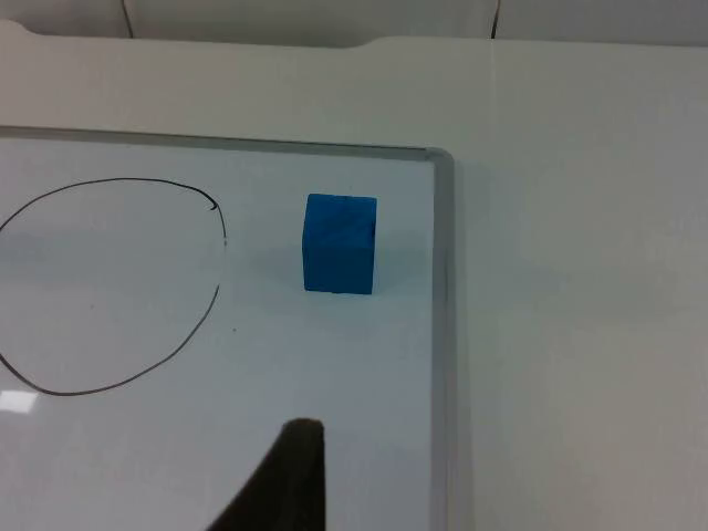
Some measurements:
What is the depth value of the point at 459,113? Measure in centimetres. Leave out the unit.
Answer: 62.7
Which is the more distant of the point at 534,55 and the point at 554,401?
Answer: point at 534,55
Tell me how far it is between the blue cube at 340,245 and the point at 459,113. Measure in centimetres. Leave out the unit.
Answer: 25.1
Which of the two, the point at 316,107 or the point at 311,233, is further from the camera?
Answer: point at 316,107
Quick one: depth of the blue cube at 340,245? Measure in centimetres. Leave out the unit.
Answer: 44.3
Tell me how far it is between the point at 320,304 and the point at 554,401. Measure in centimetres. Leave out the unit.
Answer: 16.7
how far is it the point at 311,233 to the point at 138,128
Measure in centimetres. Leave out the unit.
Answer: 25.4
